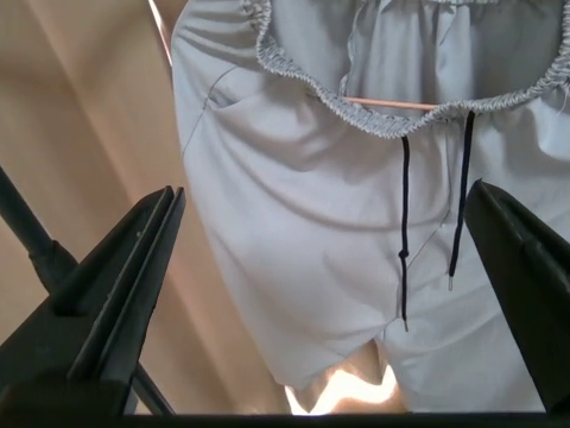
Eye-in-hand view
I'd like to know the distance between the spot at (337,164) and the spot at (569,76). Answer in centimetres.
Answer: As the crow flies, the spot at (337,164) to the spot at (569,76) is 20.1 centimetres.
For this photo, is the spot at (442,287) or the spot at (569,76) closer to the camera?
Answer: Comparing the spot at (442,287) and the spot at (569,76), the smaller distance from the camera belongs to the spot at (569,76).
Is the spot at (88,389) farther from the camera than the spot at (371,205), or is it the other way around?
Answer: Between the spot at (371,205) and the spot at (88,389), the one that lies farther from the camera is the spot at (371,205).
